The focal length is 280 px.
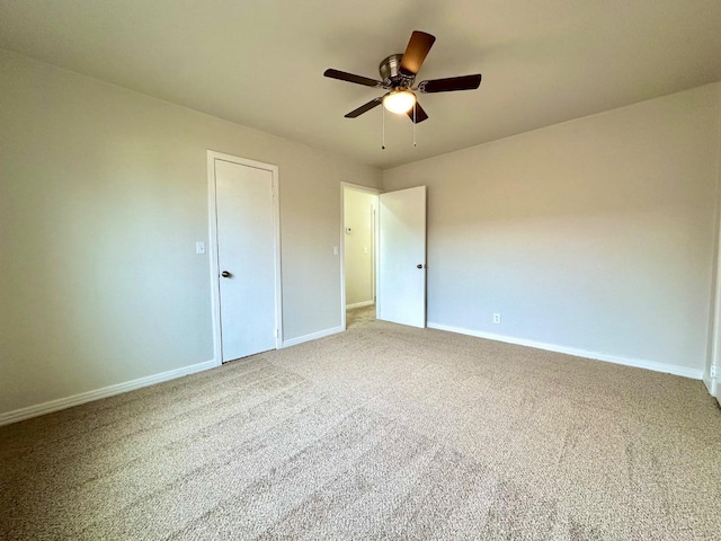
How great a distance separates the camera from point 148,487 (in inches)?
54.7

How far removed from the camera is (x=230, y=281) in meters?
2.95

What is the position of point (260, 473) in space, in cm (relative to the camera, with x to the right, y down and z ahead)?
(-51, 105, 147)

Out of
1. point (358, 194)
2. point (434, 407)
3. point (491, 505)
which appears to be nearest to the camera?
point (491, 505)

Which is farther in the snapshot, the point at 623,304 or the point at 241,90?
the point at 623,304

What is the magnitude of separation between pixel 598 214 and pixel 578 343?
1342 mm

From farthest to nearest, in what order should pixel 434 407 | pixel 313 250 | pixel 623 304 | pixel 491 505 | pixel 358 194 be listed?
1. pixel 358 194
2. pixel 313 250
3. pixel 623 304
4. pixel 434 407
5. pixel 491 505

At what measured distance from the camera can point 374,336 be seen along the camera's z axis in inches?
149

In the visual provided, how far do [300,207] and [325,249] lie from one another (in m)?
0.64

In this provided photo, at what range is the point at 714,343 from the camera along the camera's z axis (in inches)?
87.0

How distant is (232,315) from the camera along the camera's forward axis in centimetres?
298

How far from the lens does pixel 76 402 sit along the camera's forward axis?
2145mm

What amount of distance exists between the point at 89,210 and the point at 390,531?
285cm

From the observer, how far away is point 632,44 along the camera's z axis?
1.81 meters

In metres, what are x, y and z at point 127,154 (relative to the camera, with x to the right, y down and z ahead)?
(-1.90, -0.94, 2.32)

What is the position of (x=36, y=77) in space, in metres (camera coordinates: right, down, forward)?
(-2.22, -1.32, 1.95)

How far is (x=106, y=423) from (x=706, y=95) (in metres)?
5.18

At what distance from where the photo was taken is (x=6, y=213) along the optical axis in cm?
188

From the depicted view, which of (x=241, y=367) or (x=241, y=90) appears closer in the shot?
(x=241, y=90)

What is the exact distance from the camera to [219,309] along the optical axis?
9.43 feet

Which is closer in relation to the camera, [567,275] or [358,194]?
[567,275]

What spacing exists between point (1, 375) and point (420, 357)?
3226 millimetres

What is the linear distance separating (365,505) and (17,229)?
2762 millimetres
